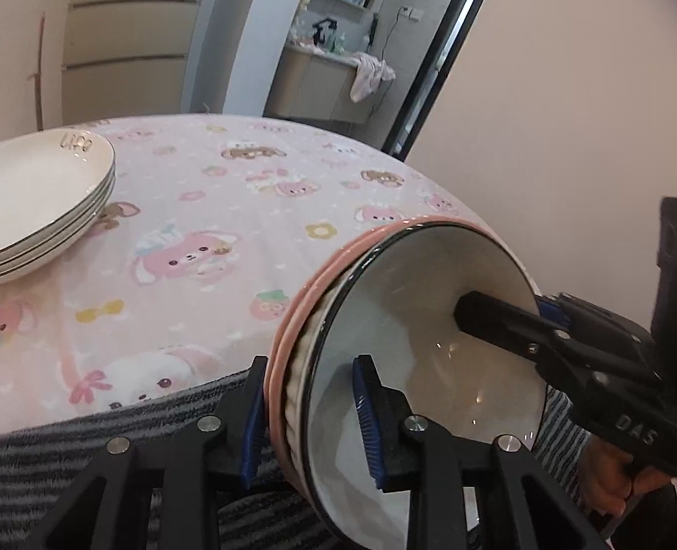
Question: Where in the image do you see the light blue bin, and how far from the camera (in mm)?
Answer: I don't see the light blue bin anywhere in the frame.

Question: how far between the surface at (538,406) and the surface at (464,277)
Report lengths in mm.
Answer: approx. 79 mm

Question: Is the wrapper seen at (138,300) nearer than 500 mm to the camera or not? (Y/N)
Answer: I don't see any wrapper in this image.

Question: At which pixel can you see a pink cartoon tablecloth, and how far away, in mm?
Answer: (213,225), 257 mm

